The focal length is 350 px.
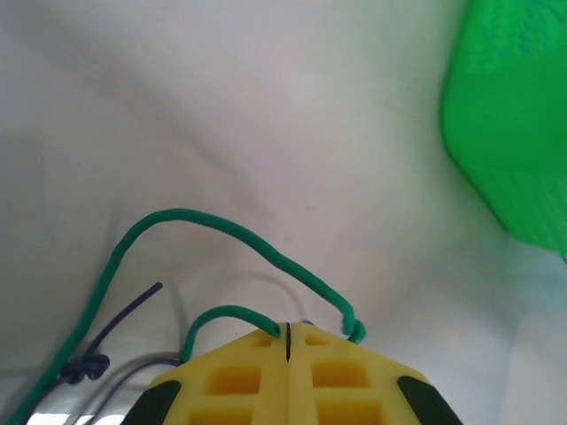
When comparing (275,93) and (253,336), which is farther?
(275,93)

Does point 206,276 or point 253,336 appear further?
point 206,276

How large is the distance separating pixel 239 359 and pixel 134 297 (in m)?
0.044

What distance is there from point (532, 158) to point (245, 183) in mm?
147

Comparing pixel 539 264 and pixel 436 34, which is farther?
pixel 539 264

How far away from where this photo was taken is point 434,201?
21.3cm

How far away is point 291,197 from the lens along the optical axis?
13.6 centimetres

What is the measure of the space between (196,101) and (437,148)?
0.158 metres

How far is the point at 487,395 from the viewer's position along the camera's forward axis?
30.5 cm

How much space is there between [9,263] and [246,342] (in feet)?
0.191

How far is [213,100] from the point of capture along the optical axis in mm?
111

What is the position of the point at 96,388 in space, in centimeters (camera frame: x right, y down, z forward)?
(-5.1, 4.8, 9.4)

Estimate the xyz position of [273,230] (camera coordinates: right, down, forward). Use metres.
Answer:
(-0.004, 0.007, 0.131)

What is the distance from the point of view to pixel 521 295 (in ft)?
1.145

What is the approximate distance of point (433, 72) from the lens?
20.1cm

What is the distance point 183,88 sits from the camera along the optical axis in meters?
0.104

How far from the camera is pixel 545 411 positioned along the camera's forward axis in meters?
0.454
